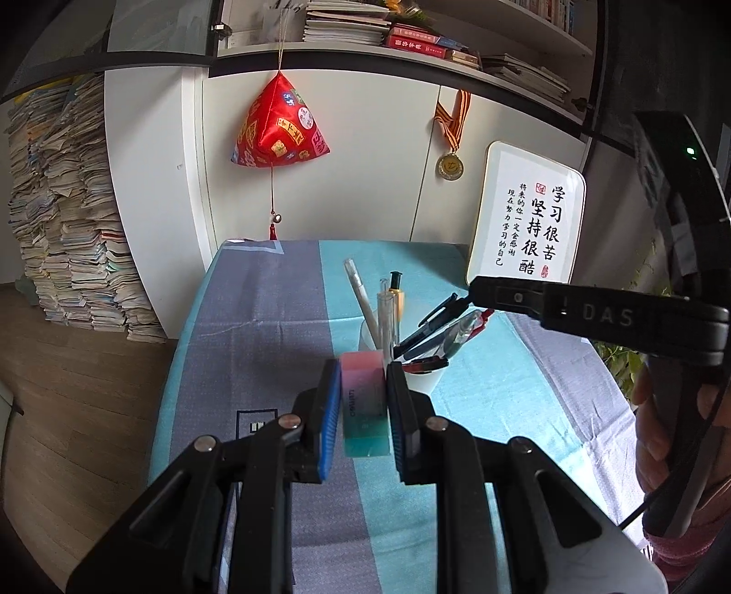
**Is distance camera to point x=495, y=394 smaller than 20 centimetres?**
No

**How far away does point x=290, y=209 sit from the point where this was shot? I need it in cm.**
63 centimetres

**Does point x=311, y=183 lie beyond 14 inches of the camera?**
Yes

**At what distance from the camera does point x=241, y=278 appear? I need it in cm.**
37 centimetres

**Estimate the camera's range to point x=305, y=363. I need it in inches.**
11 inches

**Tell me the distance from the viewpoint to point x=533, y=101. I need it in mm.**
508 millimetres

